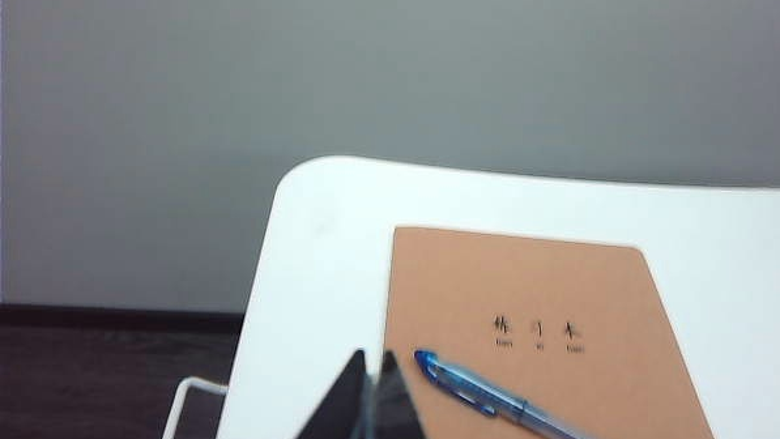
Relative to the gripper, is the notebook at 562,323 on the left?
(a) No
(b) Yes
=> a
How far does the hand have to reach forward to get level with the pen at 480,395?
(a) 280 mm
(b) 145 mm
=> b
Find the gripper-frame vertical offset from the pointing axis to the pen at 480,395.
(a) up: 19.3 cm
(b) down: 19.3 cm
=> b
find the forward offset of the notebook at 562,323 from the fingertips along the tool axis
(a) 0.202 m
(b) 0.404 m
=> a
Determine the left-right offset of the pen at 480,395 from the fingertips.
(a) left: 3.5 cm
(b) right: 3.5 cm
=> b
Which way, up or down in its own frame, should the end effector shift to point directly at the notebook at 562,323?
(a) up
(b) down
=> b
